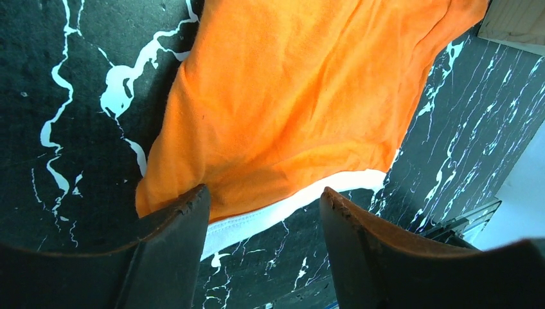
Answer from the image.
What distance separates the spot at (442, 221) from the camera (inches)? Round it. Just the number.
18
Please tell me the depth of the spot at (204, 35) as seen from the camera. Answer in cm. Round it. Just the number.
11
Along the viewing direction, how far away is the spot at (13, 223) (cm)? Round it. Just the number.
11
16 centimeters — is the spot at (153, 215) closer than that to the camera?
Yep
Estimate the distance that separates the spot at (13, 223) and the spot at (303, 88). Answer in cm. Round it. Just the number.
14
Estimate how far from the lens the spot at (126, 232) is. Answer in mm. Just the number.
84
